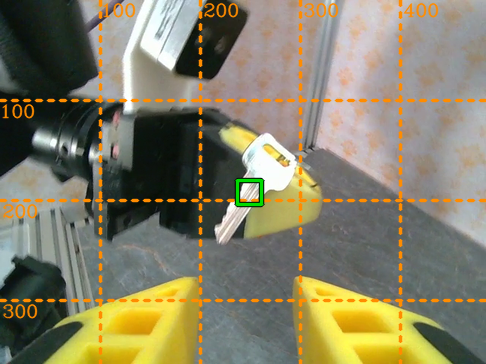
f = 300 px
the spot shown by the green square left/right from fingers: 1 millimetre to the right.
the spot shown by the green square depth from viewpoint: 134 millimetres.
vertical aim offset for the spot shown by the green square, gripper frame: 8 millimetres up.
